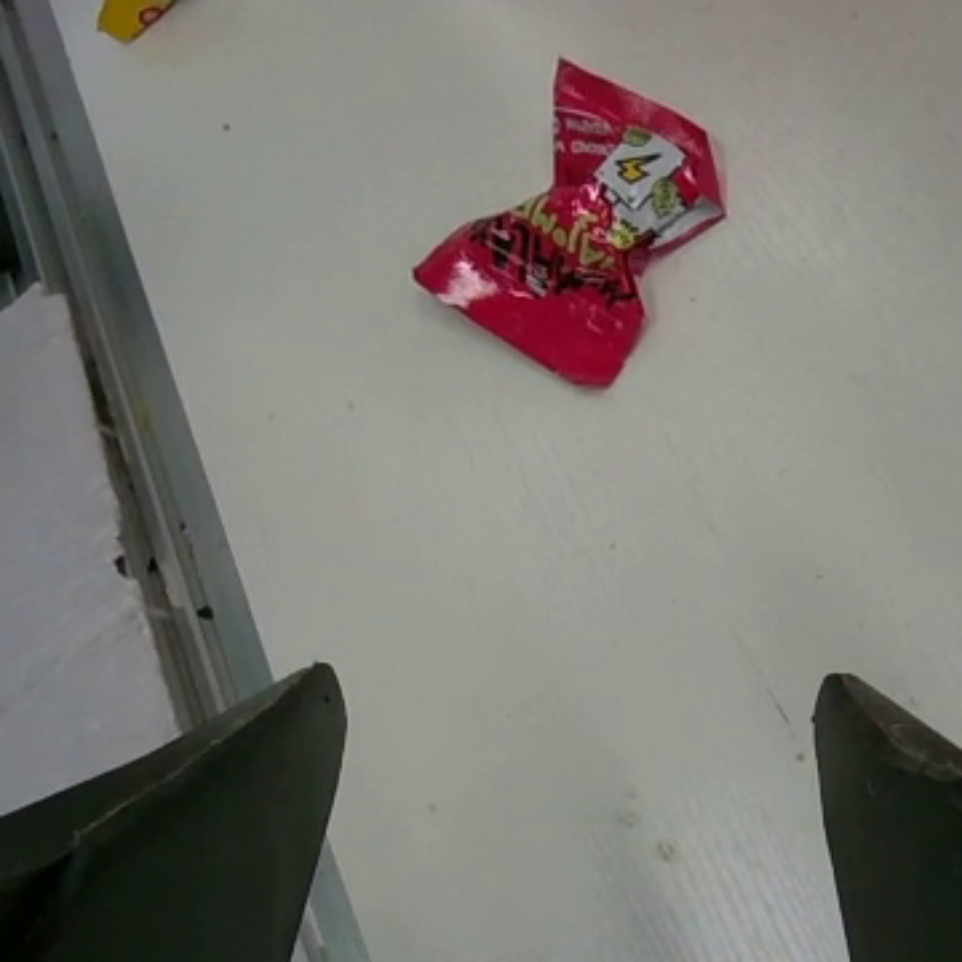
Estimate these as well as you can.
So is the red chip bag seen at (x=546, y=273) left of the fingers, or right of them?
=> left
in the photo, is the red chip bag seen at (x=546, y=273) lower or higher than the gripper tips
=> higher
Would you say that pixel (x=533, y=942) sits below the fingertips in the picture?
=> yes
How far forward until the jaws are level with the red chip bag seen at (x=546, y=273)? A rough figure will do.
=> 23 centimetres
